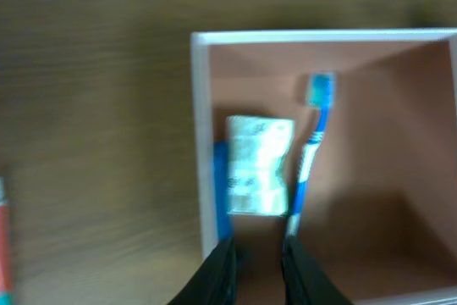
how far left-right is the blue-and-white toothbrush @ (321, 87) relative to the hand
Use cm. Should be 5.9cm to the right.
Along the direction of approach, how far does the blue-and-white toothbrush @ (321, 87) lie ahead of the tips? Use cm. 20.3cm ahead.
